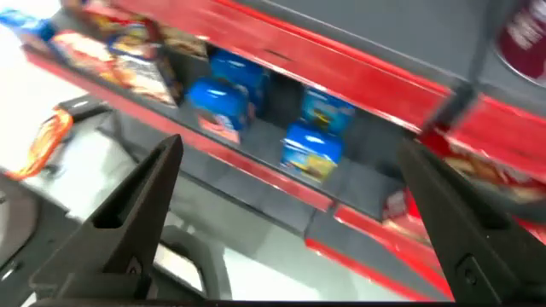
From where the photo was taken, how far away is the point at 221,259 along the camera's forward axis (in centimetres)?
100.2

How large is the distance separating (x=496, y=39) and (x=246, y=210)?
3.003 ft

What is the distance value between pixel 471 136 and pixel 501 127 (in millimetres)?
18

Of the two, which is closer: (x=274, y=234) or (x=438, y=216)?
(x=438, y=216)

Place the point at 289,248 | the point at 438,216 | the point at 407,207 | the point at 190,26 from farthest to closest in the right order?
the point at 289,248 > the point at 407,207 > the point at 190,26 > the point at 438,216

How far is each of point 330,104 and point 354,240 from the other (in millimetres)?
505

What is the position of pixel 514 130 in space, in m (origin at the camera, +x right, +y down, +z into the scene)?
(0.167, -0.017, 0.188)

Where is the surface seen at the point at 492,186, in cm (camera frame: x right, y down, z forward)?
(43.4, 6.1, 54.0)

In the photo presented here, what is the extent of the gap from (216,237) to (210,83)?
2.250 ft

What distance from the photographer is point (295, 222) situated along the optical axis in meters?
0.88

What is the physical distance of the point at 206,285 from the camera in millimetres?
971

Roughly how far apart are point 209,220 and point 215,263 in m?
0.15

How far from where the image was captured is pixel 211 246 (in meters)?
1.02

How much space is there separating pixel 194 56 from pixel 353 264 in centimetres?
72.0

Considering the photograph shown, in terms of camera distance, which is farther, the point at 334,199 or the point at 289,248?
the point at 289,248

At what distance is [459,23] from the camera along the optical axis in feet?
0.67

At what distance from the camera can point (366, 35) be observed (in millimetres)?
199

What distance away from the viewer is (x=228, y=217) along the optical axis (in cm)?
104.4

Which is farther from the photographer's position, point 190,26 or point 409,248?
point 409,248

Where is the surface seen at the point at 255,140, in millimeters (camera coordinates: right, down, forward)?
(-33, -31, 590)

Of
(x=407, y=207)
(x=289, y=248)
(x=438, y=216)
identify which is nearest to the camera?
(x=438, y=216)

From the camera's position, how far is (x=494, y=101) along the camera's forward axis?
0.18m

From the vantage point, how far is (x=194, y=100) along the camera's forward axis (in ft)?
1.64
